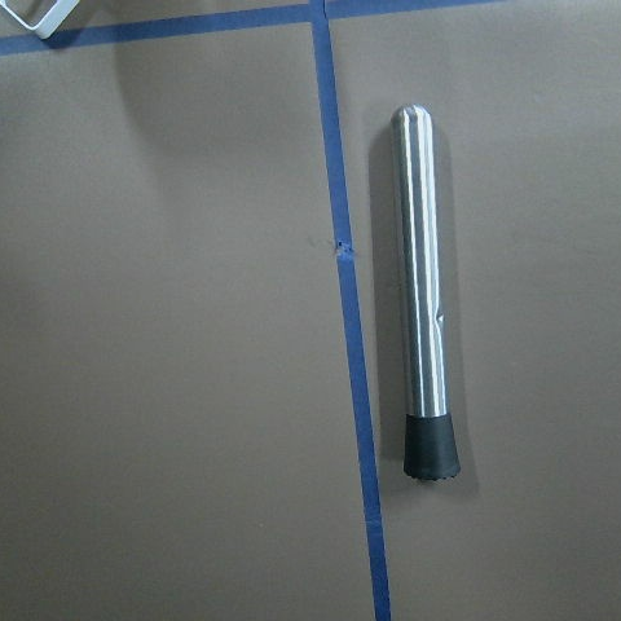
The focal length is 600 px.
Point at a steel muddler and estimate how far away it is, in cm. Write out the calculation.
Position in the image: (421, 283)
Edge pixels: (421, 106), (432, 480)
Apparent size = √((432 − 421)² + (480 − 106)²) = 374 px
True size ≈ 20.6 cm
Distance = focal length × true size ÷ apparent size = 600 × 20.6 ÷ 374 = 33.0 cm
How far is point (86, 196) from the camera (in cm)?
34.2
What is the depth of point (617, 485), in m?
0.37
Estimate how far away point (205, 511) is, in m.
0.36
